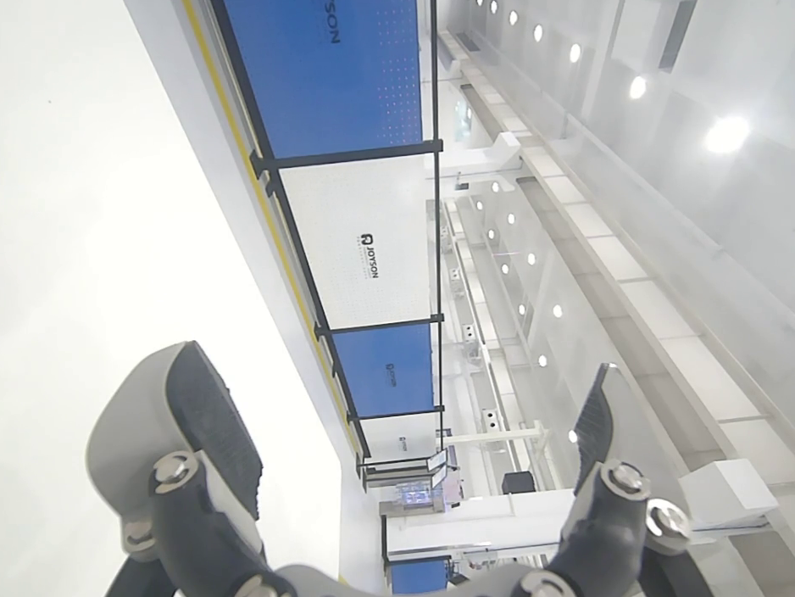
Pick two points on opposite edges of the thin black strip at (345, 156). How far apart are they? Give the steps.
Real span ≈ 86.1 cm
Edge pixels: (262, 166), (442, 145)
Span in the image = √((442 − 262)² + (166 − 145)²) = 181 px
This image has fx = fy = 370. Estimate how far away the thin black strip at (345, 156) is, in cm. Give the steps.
Depth = focal length × real span / span in the image = 370 × 86.1 / 181 = 176.0 cm
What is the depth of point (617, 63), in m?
4.46
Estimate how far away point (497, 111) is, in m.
6.12
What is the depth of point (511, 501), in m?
3.34
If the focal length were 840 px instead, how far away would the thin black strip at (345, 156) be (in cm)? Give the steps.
Depth = focal length × real span / span in the image = 840 × 86.1 / 181 = 399.6 cm
